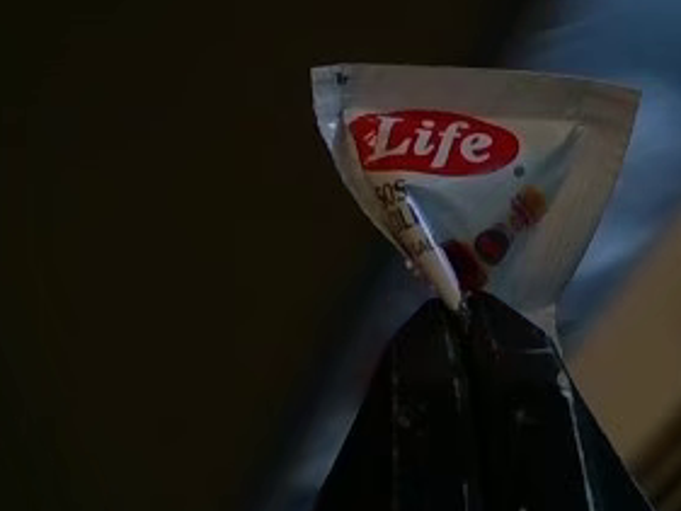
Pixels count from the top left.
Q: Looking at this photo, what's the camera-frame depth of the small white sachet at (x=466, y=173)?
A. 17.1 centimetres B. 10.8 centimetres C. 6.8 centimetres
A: B
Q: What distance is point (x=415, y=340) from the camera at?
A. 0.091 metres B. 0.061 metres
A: A
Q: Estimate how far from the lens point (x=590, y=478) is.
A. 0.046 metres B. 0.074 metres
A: B
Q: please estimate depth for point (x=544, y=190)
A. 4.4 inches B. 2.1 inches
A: A
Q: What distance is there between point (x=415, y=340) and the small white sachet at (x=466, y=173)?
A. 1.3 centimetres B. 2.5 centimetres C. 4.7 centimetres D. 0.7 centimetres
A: B
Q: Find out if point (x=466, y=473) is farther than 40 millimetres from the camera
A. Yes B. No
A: A
